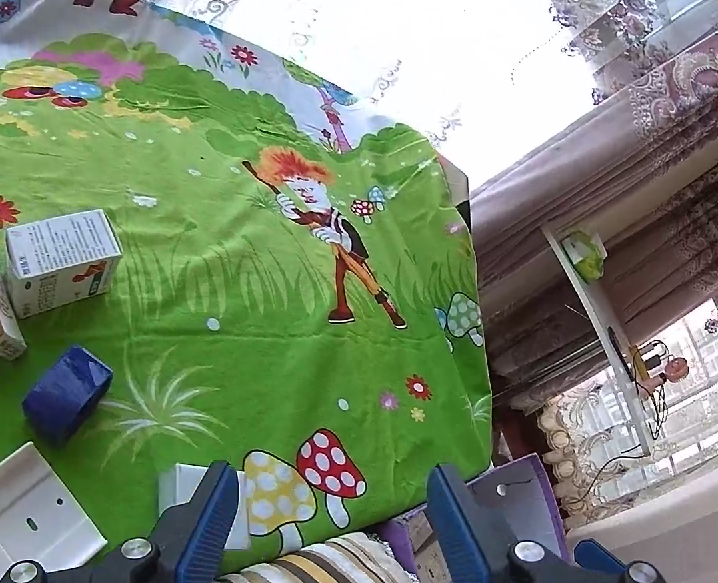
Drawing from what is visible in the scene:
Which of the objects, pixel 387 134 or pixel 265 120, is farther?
pixel 387 134

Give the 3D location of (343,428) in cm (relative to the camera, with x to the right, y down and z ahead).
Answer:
(-1.1, 10.5, 30.5)

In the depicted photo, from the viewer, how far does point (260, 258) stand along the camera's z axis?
1.159ft

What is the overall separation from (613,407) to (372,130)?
1.55m

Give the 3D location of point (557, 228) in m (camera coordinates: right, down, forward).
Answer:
(0.550, -0.192, 1.051)

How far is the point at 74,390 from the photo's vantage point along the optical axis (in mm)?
165

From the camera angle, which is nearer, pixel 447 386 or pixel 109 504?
pixel 109 504

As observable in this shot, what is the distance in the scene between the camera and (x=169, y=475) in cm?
17.7

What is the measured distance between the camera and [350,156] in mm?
585

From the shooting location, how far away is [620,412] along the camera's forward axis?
143.9 cm

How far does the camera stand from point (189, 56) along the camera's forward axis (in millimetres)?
446

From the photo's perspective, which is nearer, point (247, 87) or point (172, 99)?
point (172, 99)

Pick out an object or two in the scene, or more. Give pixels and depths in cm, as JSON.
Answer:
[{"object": "dark blue box", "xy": [68, 393], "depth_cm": 16.2}, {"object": "green cartoon cloth", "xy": [238, 274], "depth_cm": 32.3}, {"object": "white carton", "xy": [65, 264], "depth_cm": 18.3}]

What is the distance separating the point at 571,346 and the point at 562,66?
1091 millimetres

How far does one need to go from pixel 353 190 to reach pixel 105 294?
1.248ft

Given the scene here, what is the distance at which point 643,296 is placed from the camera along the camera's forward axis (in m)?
1.34

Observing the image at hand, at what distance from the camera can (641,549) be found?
99.1cm

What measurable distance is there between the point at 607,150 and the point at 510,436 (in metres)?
1.42
